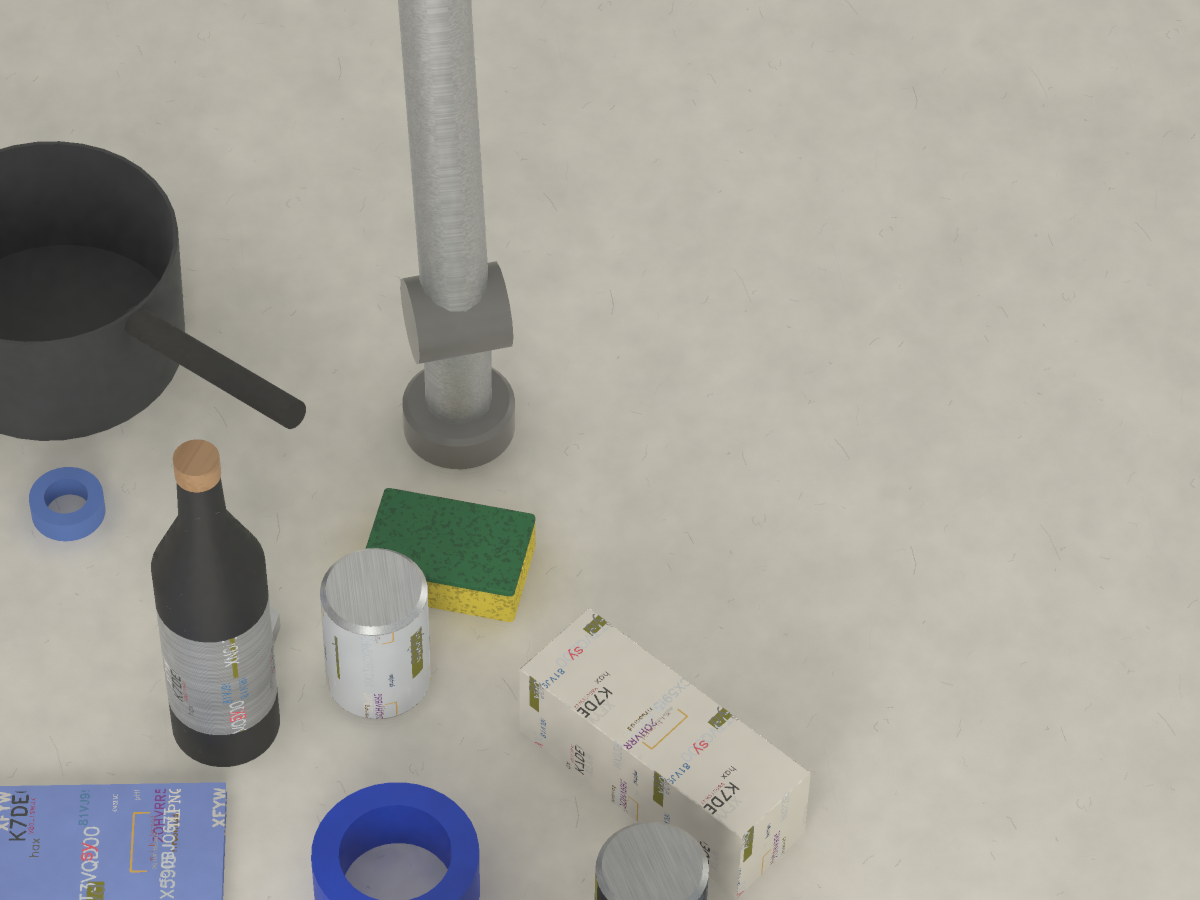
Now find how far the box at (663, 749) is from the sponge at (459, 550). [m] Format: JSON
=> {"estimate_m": 0.25}
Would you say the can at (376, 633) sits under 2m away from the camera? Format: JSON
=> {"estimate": false}
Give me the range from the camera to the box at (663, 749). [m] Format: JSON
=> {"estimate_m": 2.55}
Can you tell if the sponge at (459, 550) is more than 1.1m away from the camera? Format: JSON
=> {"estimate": true}
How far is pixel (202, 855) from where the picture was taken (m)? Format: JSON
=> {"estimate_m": 2.57}
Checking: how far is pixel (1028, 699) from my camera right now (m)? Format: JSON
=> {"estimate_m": 2.67}
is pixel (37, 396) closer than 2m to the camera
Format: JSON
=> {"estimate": false}
